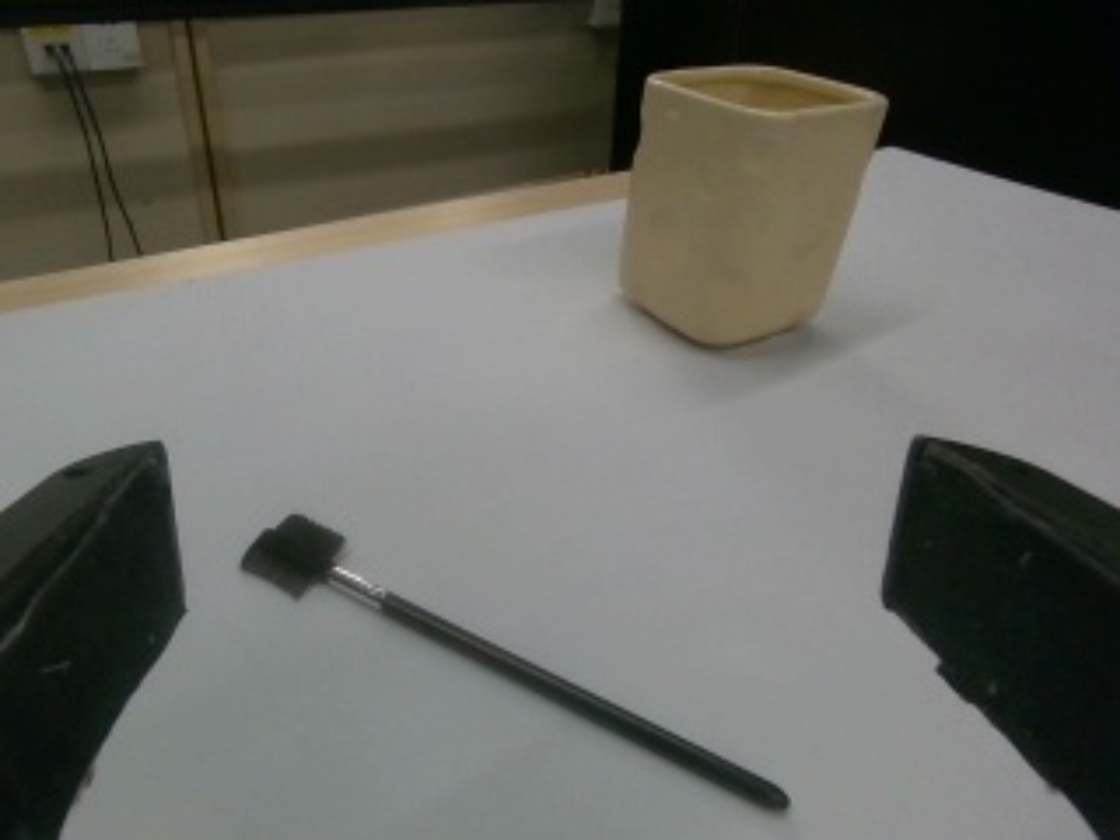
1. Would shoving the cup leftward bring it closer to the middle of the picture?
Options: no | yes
yes
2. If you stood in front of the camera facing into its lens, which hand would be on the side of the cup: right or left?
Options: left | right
left
